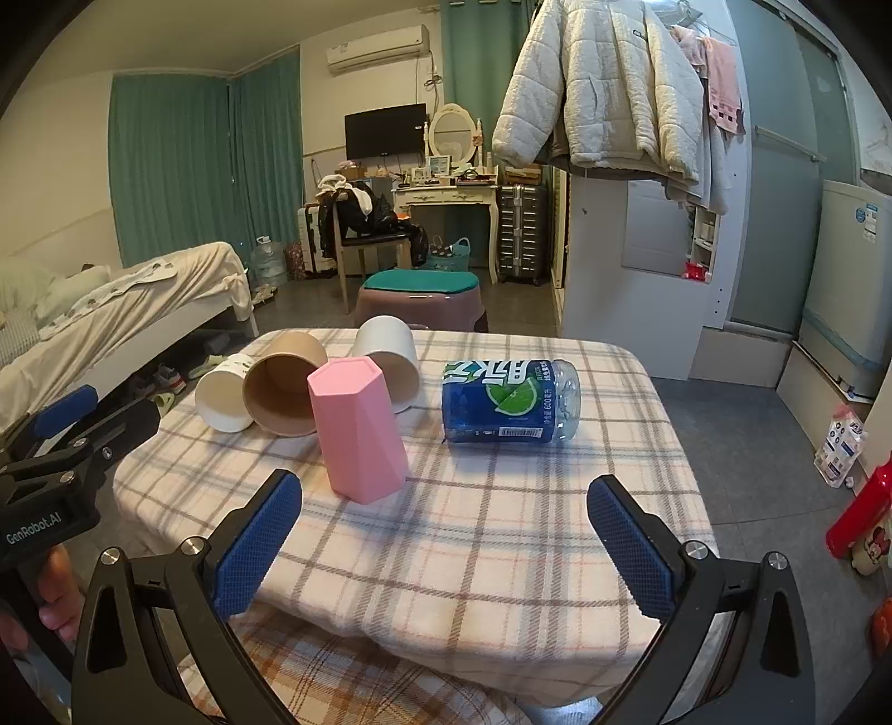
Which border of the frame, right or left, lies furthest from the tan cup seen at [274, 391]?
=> Right.
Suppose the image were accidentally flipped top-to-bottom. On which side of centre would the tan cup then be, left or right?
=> Left.
